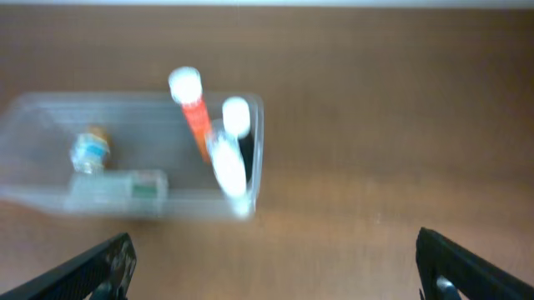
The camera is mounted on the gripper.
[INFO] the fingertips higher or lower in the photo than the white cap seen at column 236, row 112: lower
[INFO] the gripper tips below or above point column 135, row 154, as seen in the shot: below
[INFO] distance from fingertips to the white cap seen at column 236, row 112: 217 mm
